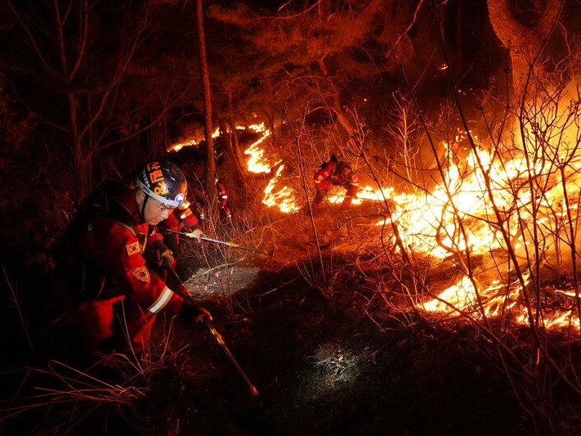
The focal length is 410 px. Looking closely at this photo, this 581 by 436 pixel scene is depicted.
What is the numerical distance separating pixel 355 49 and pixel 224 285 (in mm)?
10496

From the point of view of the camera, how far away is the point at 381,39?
40.4 feet

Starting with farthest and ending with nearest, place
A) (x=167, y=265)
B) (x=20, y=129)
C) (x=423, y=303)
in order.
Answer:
(x=20, y=129) > (x=167, y=265) > (x=423, y=303)

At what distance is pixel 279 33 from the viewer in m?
10.7

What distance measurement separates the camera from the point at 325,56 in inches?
531

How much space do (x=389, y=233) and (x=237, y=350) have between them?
141 inches

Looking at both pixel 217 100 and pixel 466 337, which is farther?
pixel 217 100

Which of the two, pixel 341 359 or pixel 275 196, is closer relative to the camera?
pixel 341 359

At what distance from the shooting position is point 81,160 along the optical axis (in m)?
10.2

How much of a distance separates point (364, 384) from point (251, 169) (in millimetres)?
13930

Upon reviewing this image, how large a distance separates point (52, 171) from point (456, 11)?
1463cm

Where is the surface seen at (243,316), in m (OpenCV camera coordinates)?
(-0.68, 1.43, 5.95)

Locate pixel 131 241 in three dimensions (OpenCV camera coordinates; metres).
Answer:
(-1.57, 0.23, 4.05)

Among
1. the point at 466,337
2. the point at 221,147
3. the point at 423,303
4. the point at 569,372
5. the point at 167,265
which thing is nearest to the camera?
the point at 569,372

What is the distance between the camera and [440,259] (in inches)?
237

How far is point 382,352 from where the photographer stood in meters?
4.23

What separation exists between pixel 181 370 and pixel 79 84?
8.68 m

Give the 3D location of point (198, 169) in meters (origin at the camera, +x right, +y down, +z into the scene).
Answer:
(-4.01, -2.11, 17.93)

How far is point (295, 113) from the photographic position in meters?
17.9

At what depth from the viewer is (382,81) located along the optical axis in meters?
15.2

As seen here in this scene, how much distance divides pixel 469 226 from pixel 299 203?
494 centimetres

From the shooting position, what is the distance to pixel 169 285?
733 cm

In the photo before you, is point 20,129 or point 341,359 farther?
point 20,129
